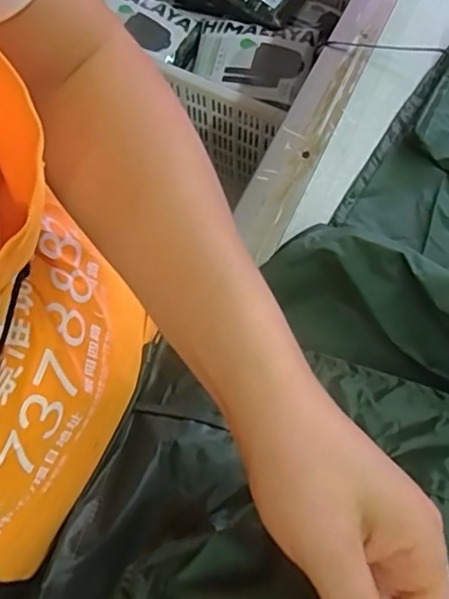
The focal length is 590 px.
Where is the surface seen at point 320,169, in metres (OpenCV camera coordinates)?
(0.089, -0.124, 0.522)

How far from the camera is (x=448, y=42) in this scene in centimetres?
57.3

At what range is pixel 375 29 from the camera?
1.951 feet

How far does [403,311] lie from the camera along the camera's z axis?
0.417m

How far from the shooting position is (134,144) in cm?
27.7

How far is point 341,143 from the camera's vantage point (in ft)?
1.753

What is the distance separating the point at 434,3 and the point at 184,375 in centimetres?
51.6

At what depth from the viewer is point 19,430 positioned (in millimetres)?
318

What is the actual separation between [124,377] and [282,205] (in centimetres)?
20.6

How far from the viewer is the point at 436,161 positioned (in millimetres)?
514

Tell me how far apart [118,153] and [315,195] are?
0.876 ft

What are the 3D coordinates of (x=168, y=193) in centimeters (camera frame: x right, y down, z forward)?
(-2.6, -5.3, 27.3)

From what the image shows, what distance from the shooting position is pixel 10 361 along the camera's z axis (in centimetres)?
31.7

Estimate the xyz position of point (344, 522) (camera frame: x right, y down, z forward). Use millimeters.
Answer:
(43, 74, 220)

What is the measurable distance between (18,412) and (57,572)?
10.2cm

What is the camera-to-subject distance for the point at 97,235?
30.3cm

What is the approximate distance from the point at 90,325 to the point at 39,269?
0.044 m

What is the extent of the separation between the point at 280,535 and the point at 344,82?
0.469 m
